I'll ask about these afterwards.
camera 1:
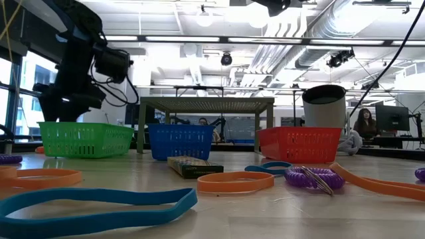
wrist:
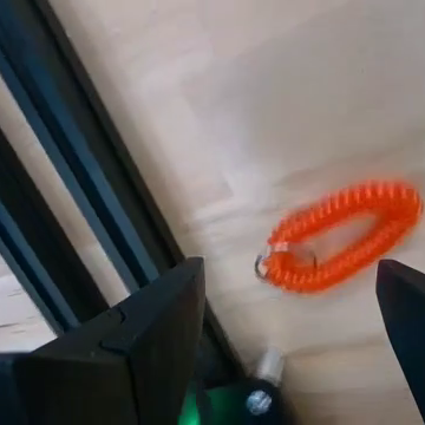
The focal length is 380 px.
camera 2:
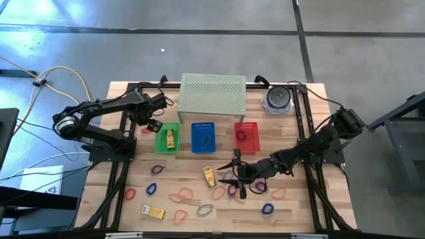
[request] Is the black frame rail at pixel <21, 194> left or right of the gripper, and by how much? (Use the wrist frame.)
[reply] left 11.6 cm
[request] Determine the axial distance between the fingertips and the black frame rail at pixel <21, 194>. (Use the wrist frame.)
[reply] 6.8 cm
